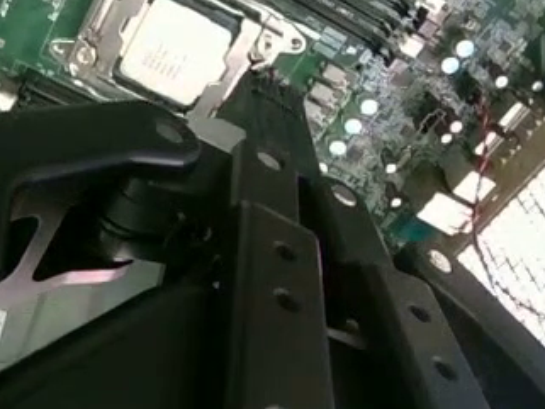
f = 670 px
Find the distance between the surface at 393,67 and the camera.
A: 25.1 inches
B: 54.2 inches
C: 11.7 inches
D: 117.0 inches
Answer:
C
Work out how far the surface at 7,380 is from the camera's viewpoint.
A: 2.6 inches
B: 1.3 inches
Answer:
A
Need depth of the surface at 267,102 from the camera.
A: 2.0 inches
B: 5.8 inches
C: 3.4 inches
D: 1.1 inches
Answer:
B
Check if the surface at 472,324 is closer to camera than the surface at 325,89.
A: Yes
B: No
Answer:
A
More than 25 inches between the camera and the surface at 292,46?
A: No
B: Yes
Answer:
A
The surface at 472,324 is how far from the surface at 393,67?
A: 8.0 inches
B: 4.2 inches
C: 1.2 inches
D: 2.3 inches
Answer:
A
